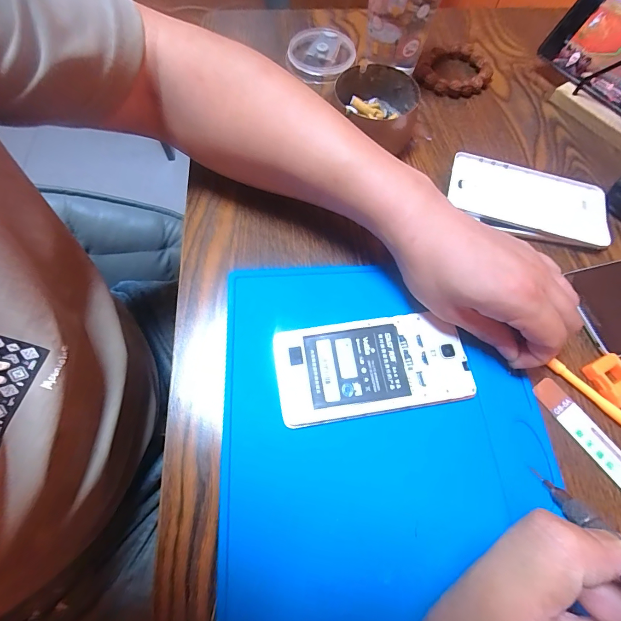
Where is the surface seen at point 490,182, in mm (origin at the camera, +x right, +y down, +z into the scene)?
(178, -128, 343)

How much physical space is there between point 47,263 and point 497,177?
1.339ft

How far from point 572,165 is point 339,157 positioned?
0.960 ft

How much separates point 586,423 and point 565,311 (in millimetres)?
91

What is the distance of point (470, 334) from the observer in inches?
10.58

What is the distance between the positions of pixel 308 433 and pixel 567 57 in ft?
1.633

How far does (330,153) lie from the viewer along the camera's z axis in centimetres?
24.3

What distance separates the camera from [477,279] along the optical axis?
8.75 inches

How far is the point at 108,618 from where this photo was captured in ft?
1.252

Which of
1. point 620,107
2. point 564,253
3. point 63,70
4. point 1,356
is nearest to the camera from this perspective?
point 63,70

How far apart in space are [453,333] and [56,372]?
0.994 ft

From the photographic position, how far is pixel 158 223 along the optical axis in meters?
0.558

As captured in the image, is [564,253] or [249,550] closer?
[249,550]

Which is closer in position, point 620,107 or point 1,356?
point 1,356

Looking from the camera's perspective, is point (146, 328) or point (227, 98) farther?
point (146, 328)

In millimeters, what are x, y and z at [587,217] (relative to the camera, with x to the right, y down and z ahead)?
(265, -90, 332)

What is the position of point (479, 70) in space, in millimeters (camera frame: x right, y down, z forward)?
(205, -293, 415)

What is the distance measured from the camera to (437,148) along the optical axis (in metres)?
0.367

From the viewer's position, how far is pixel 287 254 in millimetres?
313

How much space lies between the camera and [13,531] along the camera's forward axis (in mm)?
254

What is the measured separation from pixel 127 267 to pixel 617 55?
68.6 centimetres

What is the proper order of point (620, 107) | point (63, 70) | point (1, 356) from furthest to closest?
1. point (620, 107)
2. point (1, 356)
3. point (63, 70)

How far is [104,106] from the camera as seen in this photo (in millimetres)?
248
